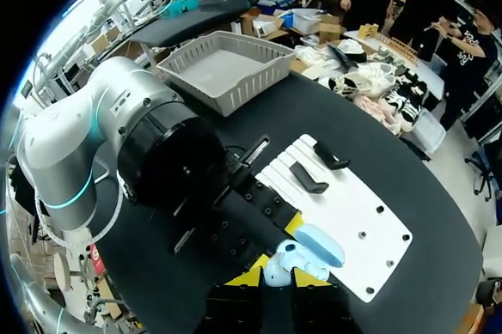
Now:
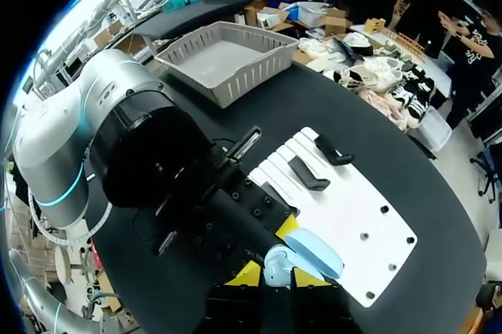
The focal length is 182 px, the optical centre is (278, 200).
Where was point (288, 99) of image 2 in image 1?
[287, 107]
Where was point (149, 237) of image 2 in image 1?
[155, 241]
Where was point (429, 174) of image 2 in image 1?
[423, 175]
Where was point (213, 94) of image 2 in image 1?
[216, 103]
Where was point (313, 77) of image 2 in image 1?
[309, 86]
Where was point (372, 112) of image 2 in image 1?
[367, 118]
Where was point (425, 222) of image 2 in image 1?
[420, 220]
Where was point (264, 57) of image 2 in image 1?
[264, 68]
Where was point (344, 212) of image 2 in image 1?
[342, 213]
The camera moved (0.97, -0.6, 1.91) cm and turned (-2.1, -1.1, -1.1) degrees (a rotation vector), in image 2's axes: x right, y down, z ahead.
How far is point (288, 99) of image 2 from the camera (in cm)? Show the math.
In image 1: (287, 107)
Lens distortion: too large to triangulate
Depth by eye ~ 33.5 cm
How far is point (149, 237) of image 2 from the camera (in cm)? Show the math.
In image 1: (155, 241)
Lens distortion: too large to triangulate
Depth by eye ~ 27.0 cm
